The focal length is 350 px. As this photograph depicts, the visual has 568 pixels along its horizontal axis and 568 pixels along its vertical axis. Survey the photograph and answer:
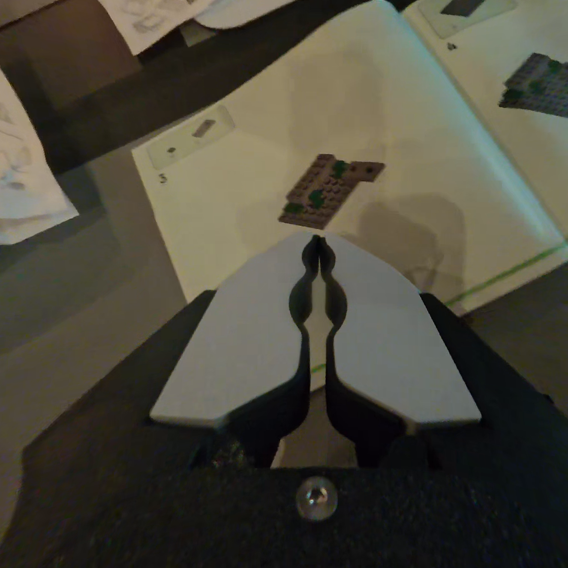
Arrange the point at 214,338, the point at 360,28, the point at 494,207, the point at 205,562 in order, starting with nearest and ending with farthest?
the point at 205,562, the point at 214,338, the point at 494,207, the point at 360,28

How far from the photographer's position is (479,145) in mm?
165

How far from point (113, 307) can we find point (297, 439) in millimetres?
125

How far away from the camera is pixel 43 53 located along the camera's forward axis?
0.252 meters

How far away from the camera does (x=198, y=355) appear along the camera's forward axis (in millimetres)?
80

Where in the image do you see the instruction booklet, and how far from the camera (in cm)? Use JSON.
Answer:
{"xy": [379, 99], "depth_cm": 17.4}

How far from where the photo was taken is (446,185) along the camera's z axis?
16.0 cm

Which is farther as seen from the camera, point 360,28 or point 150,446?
point 360,28

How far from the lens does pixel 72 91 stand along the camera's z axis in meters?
0.241

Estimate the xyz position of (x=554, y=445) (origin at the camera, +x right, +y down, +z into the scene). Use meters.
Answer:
(0.047, 0.028, 0.057)

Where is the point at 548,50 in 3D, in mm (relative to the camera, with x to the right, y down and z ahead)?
(155, -137, 176)

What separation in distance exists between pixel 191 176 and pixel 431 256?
0.145m

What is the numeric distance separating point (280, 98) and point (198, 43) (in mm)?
83

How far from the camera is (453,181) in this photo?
0.160 meters

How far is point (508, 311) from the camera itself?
6.47 inches

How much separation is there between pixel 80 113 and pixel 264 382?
0.247 metres

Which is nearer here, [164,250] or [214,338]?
[214,338]

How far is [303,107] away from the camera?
191mm
